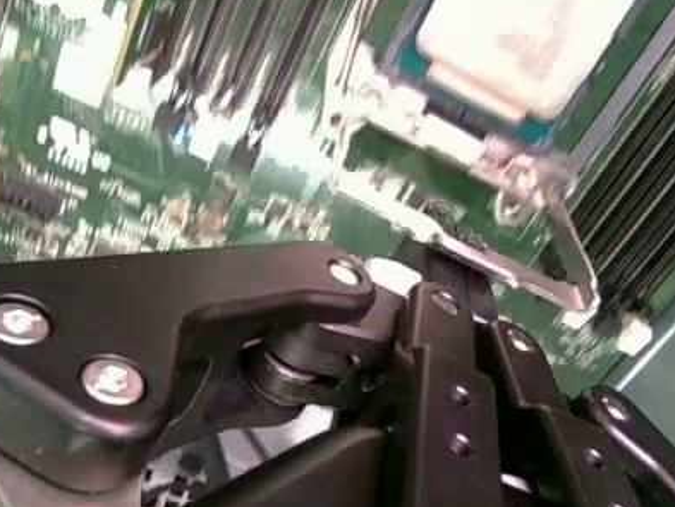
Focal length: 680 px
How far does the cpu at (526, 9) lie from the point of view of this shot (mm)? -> 166mm
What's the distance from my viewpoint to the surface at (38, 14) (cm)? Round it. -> 18cm
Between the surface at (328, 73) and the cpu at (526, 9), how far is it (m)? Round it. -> 0.05m
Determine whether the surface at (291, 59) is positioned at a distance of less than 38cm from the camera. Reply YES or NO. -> YES
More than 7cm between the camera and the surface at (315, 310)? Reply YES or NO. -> YES
